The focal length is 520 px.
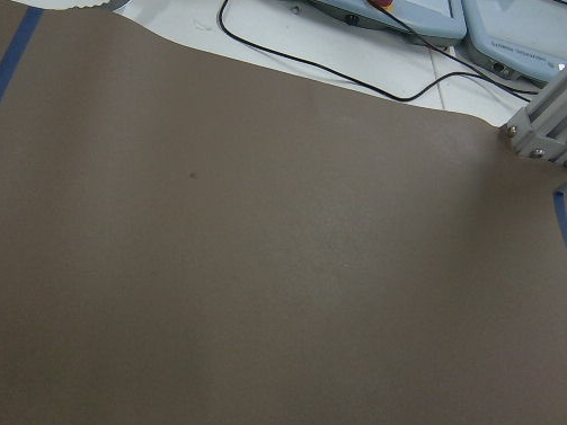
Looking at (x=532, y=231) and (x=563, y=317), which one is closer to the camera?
(x=563, y=317)

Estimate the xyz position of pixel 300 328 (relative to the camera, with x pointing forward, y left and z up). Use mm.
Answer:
(277, -9, -61)

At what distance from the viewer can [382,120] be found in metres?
0.398

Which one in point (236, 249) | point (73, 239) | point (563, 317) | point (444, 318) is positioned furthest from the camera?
point (563, 317)

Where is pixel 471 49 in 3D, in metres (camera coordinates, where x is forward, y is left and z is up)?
(0.675, -0.239, 0.208)

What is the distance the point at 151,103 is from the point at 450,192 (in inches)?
8.43

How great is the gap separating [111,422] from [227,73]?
24.2 cm

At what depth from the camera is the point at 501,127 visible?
1.414 ft

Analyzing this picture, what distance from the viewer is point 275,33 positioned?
591mm

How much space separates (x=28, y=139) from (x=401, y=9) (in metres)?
0.503

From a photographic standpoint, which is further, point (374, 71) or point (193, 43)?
point (374, 71)

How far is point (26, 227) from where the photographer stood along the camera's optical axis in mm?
259

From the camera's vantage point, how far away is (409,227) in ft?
1.129

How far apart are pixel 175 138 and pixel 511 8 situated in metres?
0.624

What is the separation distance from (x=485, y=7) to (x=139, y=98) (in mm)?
578

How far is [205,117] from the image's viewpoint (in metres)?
0.340

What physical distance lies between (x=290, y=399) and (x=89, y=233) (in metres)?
0.131

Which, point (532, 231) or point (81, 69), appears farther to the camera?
point (532, 231)

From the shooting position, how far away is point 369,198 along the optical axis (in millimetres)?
346

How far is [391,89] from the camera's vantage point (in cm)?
59.9

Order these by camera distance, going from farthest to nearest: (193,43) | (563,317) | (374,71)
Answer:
1. (374,71)
2. (193,43)
3. (563,317)

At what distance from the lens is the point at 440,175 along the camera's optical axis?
383 millimetres

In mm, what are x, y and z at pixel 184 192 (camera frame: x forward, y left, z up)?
(302, 58, 12)
